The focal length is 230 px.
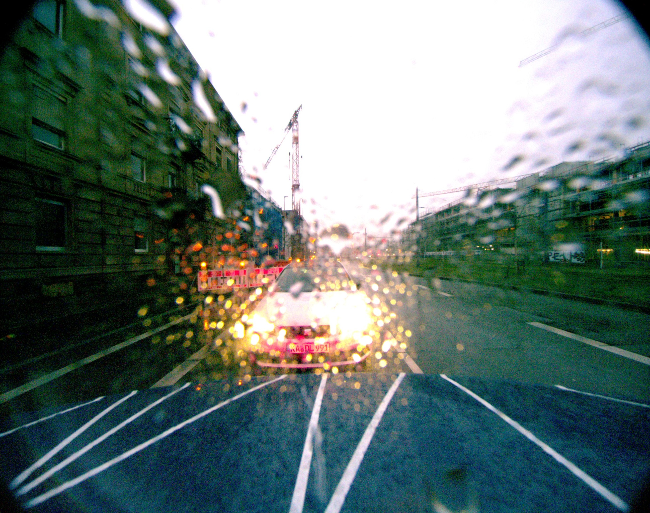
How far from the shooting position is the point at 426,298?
8076mm

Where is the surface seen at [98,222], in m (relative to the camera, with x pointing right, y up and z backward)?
(-9.37, 1.52, -9.39)

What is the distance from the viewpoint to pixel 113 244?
9977 millimetres

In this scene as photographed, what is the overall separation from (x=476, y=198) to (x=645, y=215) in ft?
136

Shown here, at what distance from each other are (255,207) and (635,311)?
25090mm

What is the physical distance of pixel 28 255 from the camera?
721 centimetres

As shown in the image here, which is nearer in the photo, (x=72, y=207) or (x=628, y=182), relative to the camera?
(x=72, y=207)

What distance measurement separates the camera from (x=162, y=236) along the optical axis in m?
12.9

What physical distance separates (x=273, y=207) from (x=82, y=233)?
2537 centimetres

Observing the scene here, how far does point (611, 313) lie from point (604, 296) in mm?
2830

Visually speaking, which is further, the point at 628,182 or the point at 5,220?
the point at 628,182

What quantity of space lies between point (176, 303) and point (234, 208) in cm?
1654

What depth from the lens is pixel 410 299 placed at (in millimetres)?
7992

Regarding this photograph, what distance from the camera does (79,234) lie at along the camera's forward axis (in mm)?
8691

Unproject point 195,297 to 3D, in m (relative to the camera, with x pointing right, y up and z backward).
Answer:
(-5.59, -1.66, -9.75)

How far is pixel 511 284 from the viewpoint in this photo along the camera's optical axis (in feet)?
34.4

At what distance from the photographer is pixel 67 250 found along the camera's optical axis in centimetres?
845

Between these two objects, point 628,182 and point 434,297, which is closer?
point 434,297

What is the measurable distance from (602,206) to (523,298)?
51578 millimetres

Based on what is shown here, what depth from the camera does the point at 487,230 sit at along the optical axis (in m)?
64.2

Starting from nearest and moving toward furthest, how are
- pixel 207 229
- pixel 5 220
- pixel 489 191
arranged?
1. pixel 5 220
2. pixel 207 229
3. pixel 489 191

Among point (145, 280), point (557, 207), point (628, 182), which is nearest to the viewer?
point (145, 280)

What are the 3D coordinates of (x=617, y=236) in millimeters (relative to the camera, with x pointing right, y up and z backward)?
(45938, 3553, -36037)
